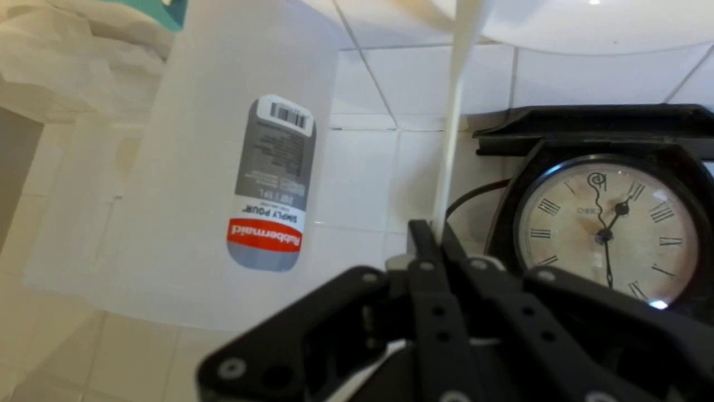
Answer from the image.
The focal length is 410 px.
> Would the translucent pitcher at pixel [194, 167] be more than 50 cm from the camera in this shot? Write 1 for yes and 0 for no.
0
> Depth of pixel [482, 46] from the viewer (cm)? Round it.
Approximately 28 cm.
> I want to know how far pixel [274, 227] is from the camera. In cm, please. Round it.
About 23 cm.
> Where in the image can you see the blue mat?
I can't tell, because I don't see any blue mat.
